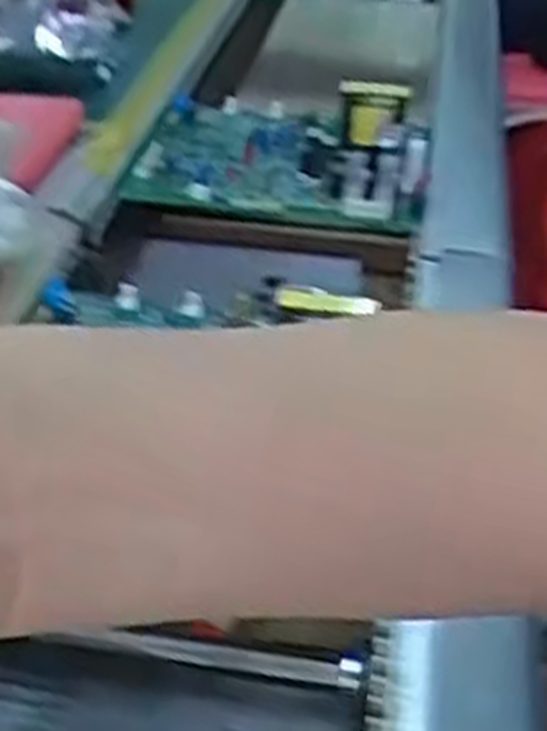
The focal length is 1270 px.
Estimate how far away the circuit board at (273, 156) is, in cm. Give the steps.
Edge pixels: (142, 148), (422, 188)
Physical span ≈ 18.8 cm
Span in pixels = √((422 - 142)² + (188 - 148)²) = 283 px
Depth = focal length × physical span / span in pixels = 1270 × 18.8 / 283 = 84.4 cm
